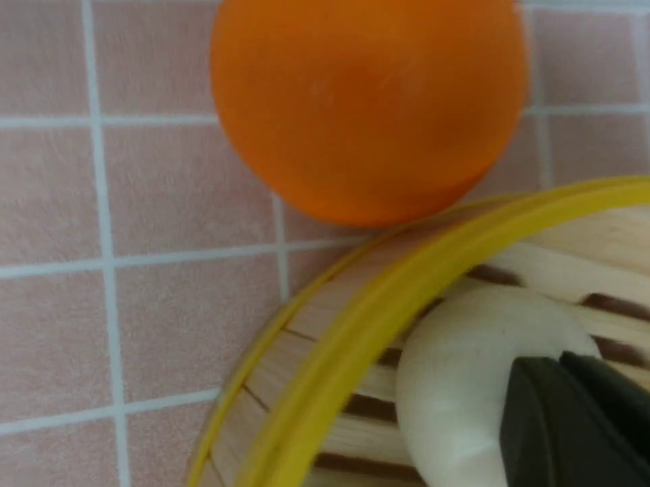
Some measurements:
Prompt: How much distance separates the camera from pixel (x=174, y=254) (cm)? Round it.
Response: approx. 18 cm

Prompt: Is pixel (x=158, y=90) or pixel (x=624, y=137) the nearer one?
Response: pixel (x=158, y=90)

Prompt: Order pixel (x=40, y=212) and pixel (x=614, y=444) by distance to the camera: which is closest?
Response: pixel (x=614, y=444)

Prompt: Give the depth of pixel (x=316, y=254) relative to the camera. Answer in cm. Round it.
Response: approx. 19 cm

Prompt: depth of pixel (x=59, y=231)
Answer in cm. Round it.
Response: approx. 17 cm

Prompt: Checking: how far is pixel (x=174, y=254) from pixel (x=59, y=231) (cm)? Round it.
Response: approx. 3 cm

